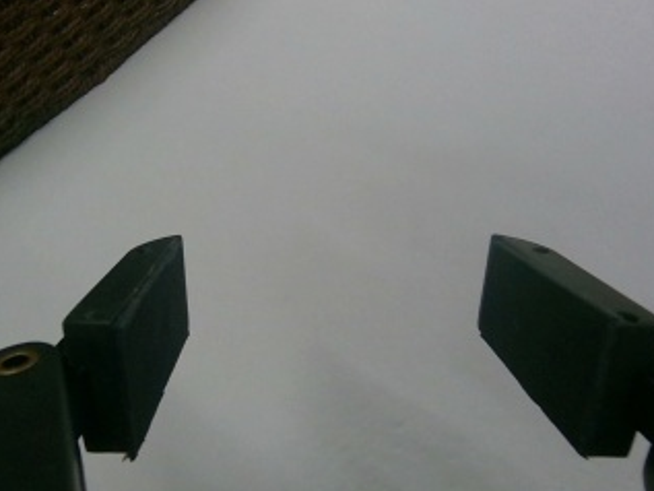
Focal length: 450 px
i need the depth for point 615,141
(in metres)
That's 0.215 m.
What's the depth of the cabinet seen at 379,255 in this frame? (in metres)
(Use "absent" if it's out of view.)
absent
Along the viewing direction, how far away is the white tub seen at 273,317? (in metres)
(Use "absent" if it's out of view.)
absent
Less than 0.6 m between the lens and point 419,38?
Yes.
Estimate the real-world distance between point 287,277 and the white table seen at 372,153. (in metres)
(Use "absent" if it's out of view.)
0.081 m or so.
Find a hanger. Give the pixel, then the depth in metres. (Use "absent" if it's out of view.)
absent
